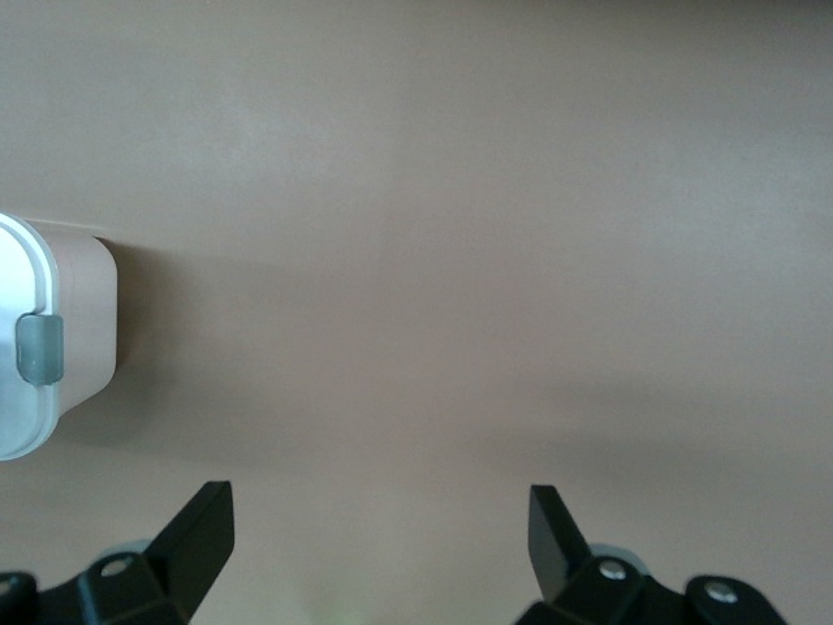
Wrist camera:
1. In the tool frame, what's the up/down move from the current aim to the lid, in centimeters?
Up 2.0 centimetres
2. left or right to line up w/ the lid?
Left
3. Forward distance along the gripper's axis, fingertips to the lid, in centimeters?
28.8 centimetres
